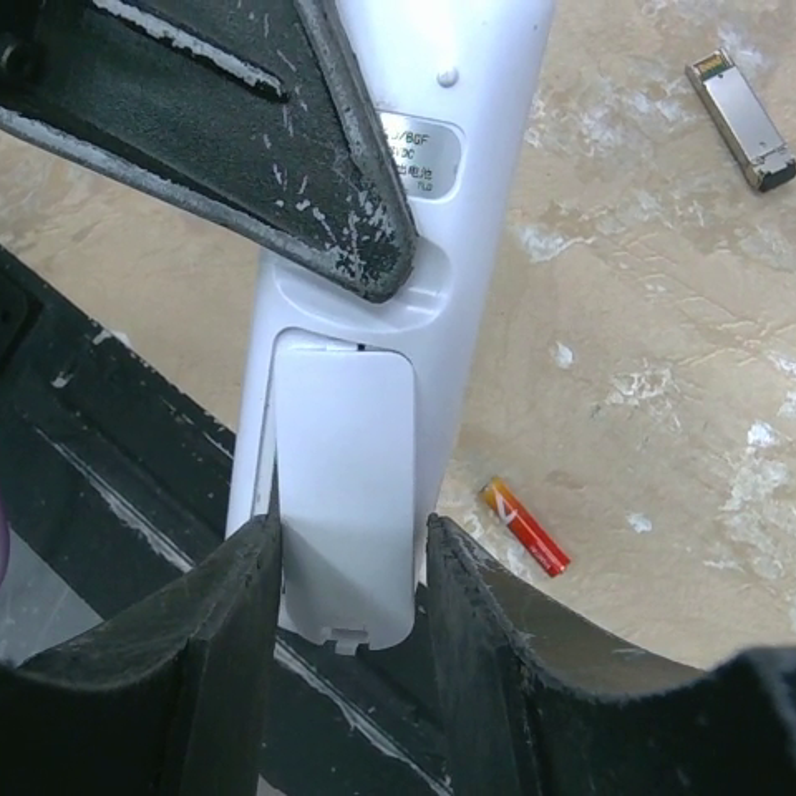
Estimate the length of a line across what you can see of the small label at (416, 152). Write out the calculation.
True size ≈ 1.2 cm
Opposite edges: (408, 194), (424, 121)
Size in the image = √((424 - 408)² + (194 - 121)²) = 75 px
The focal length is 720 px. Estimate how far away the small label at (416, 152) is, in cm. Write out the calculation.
Distance from the camera = focal length · true size / size in the image = 720 · 1.2 / 75 = 11.5 cm
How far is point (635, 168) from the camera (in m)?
0.282
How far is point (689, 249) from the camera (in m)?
0.275
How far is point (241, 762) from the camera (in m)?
0.103
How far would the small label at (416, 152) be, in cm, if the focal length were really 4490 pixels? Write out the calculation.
Distance from the camera = focal length · true size / size in the image = 4490 · 1.2 / 75 = 71.8 cm
